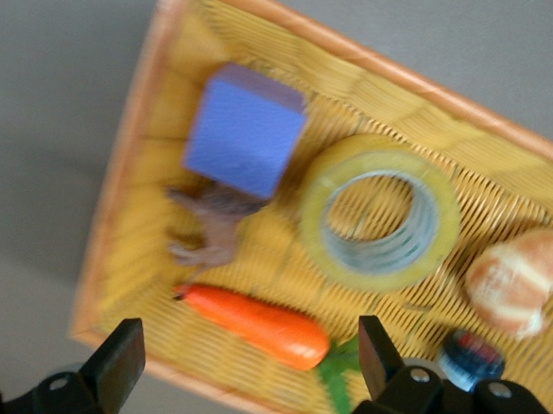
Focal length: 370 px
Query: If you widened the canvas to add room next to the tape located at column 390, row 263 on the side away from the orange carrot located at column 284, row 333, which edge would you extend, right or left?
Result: right
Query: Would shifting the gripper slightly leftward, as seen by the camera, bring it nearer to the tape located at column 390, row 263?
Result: no
